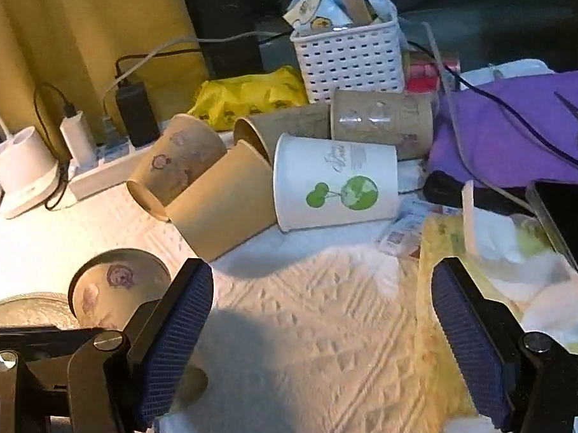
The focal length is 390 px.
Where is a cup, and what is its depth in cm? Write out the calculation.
Location: (324, 183)
Edges: (273, 183), (396, 177)
Size in the image = √((396 - 273)² + (183 - 177)²) = 123 px
Actual size ≈ 8.3 cm
Depth = focal length × actual size / size in the image = 390 × 8.3 / 123 = 26.3 cm
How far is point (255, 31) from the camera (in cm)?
44.8
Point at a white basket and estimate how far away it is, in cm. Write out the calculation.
Location: (356, 57)
Edges: (300, 68), (401, 55)
Size in the image = √((401 - 300)² + (68 - 55)²) = 102 px
Actual size ≈ 9.6 cm
Depth = focal length × actual size / size in the image = 390 × 9.6 / 102 = 36.7 cm
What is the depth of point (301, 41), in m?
0.353
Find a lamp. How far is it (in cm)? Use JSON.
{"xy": [27, 169], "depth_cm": 42.2}
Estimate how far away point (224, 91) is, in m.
0.407
